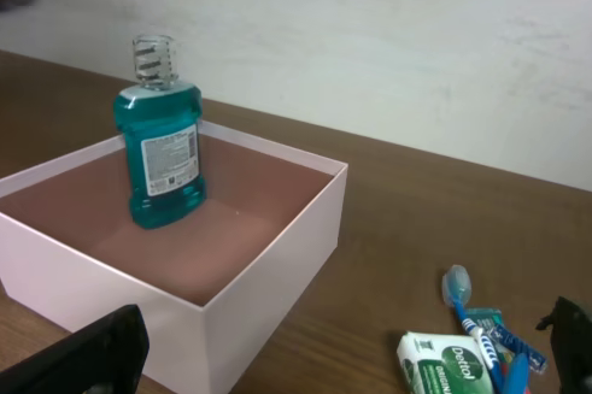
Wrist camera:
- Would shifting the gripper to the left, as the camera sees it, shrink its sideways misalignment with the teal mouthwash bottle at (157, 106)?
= yes
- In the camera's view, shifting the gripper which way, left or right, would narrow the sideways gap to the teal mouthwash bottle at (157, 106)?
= left
